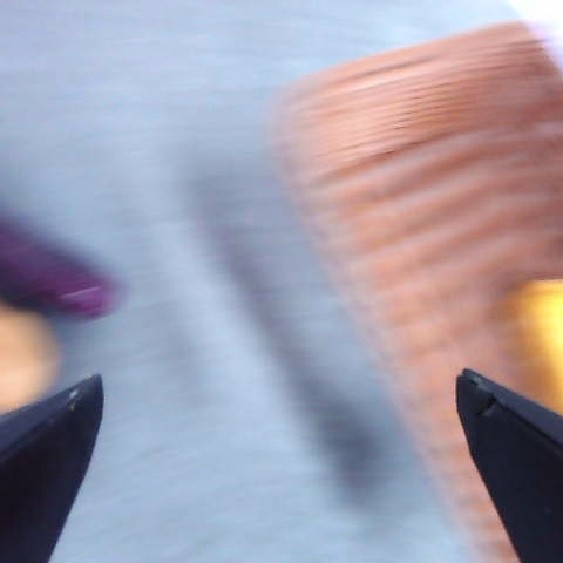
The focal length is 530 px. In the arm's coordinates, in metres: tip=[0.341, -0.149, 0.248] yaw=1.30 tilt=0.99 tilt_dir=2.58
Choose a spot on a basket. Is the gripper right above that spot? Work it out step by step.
Basket: pixel (448, 236)
Where the gripper would land: (127, 527)
Gap right in the picture ≈ 0.186 m
Gap up in the picture ≈ 0.191 m
Picture right, in the arm's axes = (cos(yaw), sin(yaw)) = (cos(1.30), sin(1.30)) = (0.267, 0.964)
Picture up, in the arm's axes = (-sin(yaw), cos(yaw)) = (-0.964, 0.267)
Move = gap right * picture right + gap up * picture up = 0.186 * (0.267, 0.964) + 0.191 * (-0.964, 0.267) = (-0.134, 0.230) m
Goal = tip + move = (0.341, -0.149) + (-0.134, 0.230) = (0.207, 0.081) m
Length of the move = sqrt((-0.134)^2 + 0.230^2) = 0.266 m
Lined up (within 0.02 m)? 0.266 >= 0.02, so no
